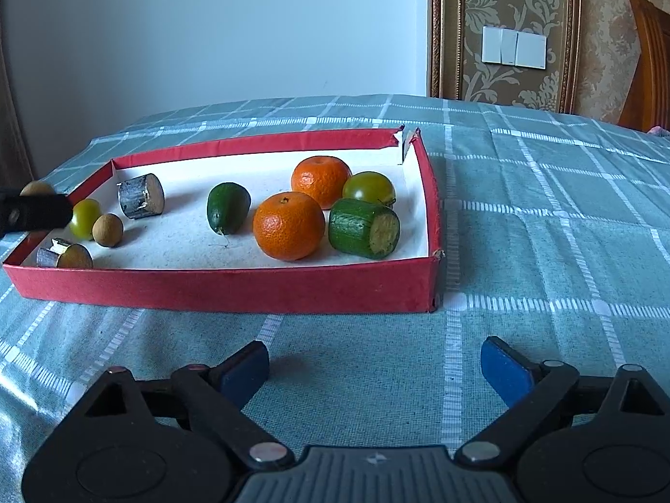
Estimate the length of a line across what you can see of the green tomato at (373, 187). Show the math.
Actual size ≈ 3.3 cm
Endpoints: (346, 182), (395, 191)
Size in pixels = √((395 − 346)² + (191 − 182)²) = 50 px
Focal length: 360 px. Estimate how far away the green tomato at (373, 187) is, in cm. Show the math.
Depth = focal length × actual size ÷ size in pixels = 360 × 3.3 ÷ 50 = 23.8 cm
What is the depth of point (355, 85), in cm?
78.2
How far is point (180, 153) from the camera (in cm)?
30.1
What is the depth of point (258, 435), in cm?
6.1
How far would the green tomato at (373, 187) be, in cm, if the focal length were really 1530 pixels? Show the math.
Depth = focal length × actual size ÷ size in pixels = 1530 × 3.3 ÷ 50 = 101.0 cm
